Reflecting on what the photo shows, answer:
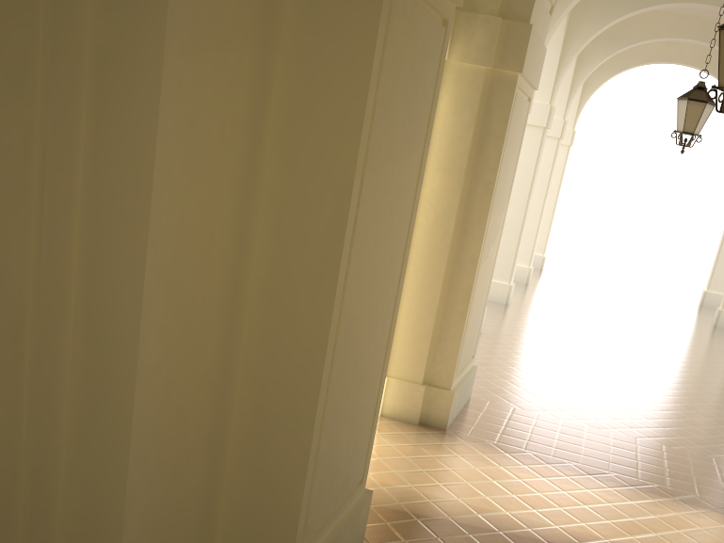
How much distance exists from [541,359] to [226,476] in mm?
9120

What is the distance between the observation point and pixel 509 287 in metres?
17.3

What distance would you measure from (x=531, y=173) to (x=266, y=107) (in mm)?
13605

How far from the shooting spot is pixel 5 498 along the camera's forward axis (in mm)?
3188

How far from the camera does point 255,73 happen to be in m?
3.85

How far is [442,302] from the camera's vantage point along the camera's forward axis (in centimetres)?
854

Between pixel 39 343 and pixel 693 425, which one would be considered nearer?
pixel 39 343

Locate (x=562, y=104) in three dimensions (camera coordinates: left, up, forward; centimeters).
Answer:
(-477, 388, 2042)

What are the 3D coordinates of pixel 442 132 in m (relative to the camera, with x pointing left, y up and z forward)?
(-0.78, 1.31, 8.29)

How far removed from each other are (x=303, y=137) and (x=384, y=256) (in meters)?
1.02

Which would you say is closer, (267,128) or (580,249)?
(267,128)

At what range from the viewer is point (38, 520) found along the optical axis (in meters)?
3.35

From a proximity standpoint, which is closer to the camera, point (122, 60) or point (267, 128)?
point (122, 60)

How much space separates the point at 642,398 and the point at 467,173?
5.07m

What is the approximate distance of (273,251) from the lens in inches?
164

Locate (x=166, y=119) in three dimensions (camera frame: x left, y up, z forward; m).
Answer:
(0.71, 0.54, 3.21)

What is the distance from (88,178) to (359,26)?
1415 millimetres

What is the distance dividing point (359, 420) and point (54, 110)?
8.79ft

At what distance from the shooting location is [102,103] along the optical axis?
3223 millimetres

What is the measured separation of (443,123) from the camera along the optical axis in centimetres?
828

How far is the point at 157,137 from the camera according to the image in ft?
10.4

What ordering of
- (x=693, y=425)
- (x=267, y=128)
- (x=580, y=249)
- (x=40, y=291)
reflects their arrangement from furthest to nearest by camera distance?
1. (x=580, y=249)
2. (x=693, y=425)
3. (x=267, y=128)
4. (x=40, y=291)

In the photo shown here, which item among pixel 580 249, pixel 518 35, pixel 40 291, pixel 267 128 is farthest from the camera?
pixel 580 249
